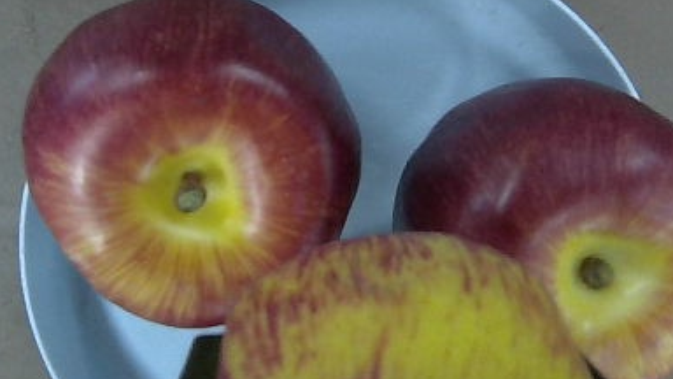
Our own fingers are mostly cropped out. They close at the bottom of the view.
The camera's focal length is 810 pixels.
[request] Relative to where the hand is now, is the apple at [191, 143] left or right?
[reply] For the apple at [191, 143], it's left.
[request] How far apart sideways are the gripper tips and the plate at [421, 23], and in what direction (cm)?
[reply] 1.5 cm to the right or so.
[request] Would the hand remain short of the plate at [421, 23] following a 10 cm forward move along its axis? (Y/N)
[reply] N
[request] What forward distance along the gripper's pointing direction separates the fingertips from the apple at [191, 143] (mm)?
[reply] 13 mm forward.
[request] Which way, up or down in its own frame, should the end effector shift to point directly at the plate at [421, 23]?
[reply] It's up.
